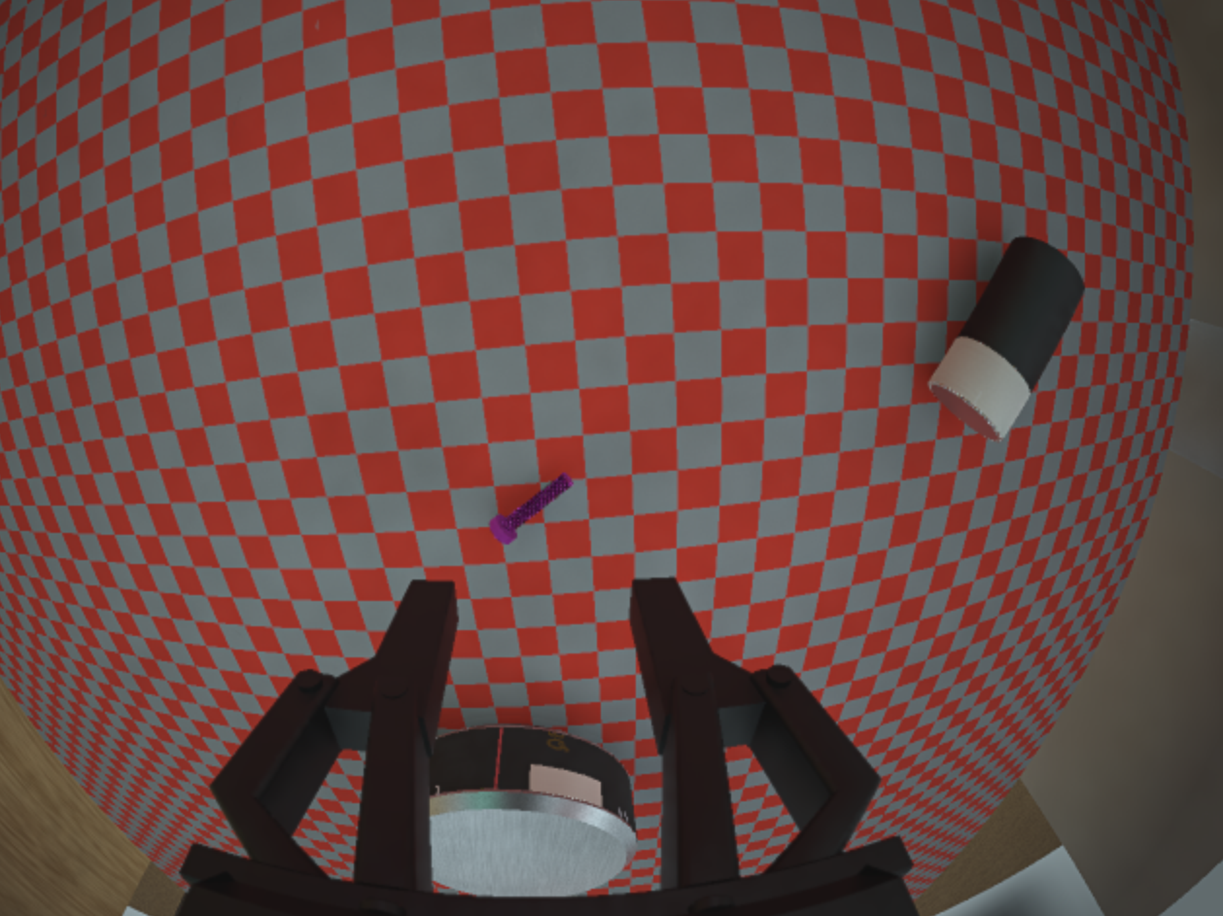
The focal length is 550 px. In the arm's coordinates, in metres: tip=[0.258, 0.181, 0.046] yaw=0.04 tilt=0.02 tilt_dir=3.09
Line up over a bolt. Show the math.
Bolt: at (527, 508)
Going straight down, the gripper lands at: (545, 542)
Error right in the picture ≈ -0.004 m
Error up in the picture ≈ 0.013 m
Picture right, in the arm's axes = (cos(yaw), sin(yaw)) = (cos(0.04), sin(0.04)) = (0.999, 0.040)
Picture up, in the arm's axes = (-sin(yaw), cos(yaw)) = (-0.040, 0.999)
Move = error right · picture right + error up · picture up = -0.004 · (0.999, 0.040) + 0.013 · (-0.040, 0.999) = (-0.005, 0.013) m
New position = tip + move = (0.258, 0.181) + (-0.005, 0.013) = (0.253, 0.194) m
Distance to move = √((-0.005)² + 0.013²) = 0.014 m
Lined up before moving (within 0.02 m)? 0.014 < 0.02, so yes
